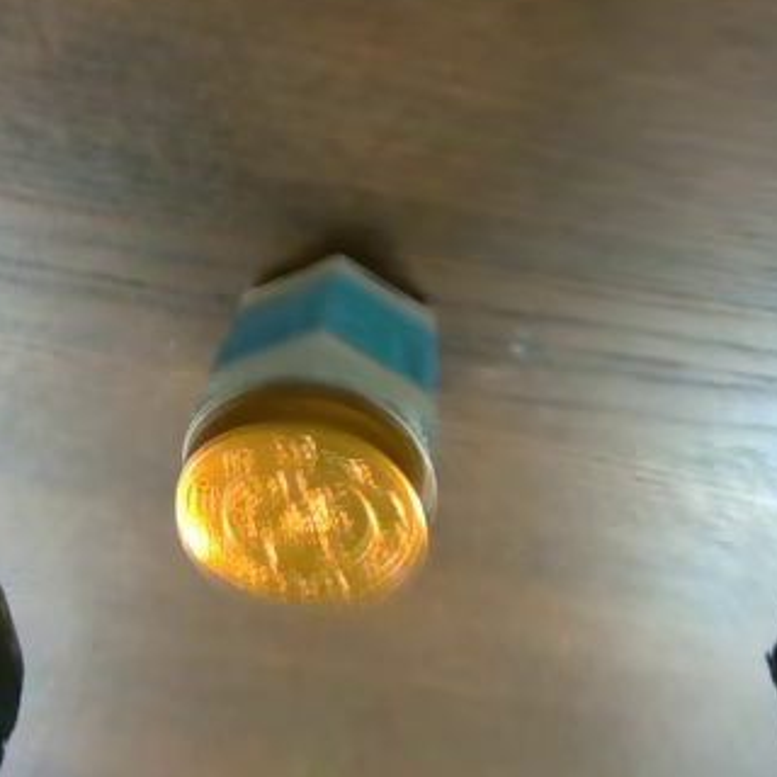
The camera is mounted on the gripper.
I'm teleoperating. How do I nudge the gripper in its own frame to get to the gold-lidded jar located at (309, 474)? 0.013m to the left, then 0.008m up, then 0.020m forward
